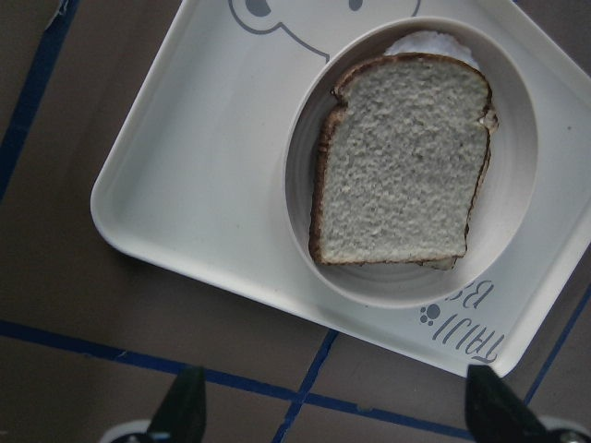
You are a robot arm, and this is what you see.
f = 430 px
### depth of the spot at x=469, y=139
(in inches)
About 9.8 in.

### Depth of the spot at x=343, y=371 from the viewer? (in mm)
About 323 mm.

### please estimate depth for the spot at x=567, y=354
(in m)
About 0.408 m.

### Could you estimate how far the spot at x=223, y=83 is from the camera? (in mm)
About 226 mm.

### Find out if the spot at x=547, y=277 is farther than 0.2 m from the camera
Yes.

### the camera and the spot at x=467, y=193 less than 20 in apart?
Yes.

